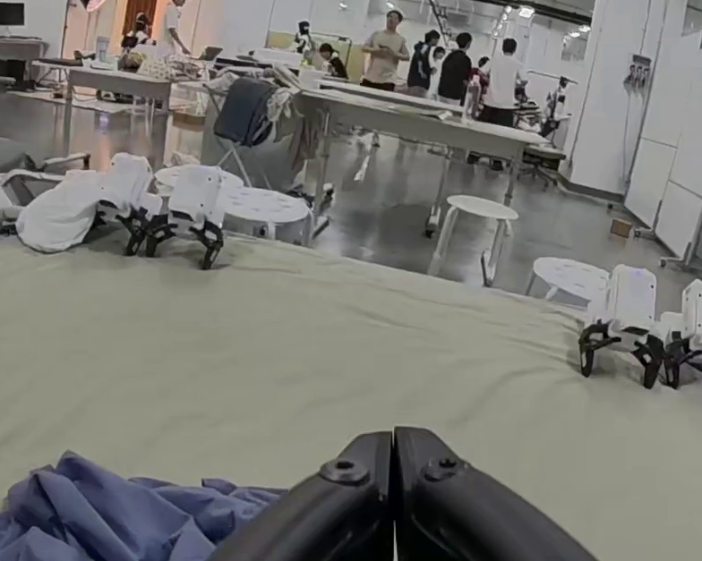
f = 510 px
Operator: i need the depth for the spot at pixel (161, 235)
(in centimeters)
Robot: 101 cm
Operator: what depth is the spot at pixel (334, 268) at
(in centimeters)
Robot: 108 cm
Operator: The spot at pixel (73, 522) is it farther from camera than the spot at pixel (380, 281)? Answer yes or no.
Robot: no
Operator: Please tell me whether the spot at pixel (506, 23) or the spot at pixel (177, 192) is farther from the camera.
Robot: the spot at pixel (506, 23)
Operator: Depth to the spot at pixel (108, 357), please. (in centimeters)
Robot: 64 cm
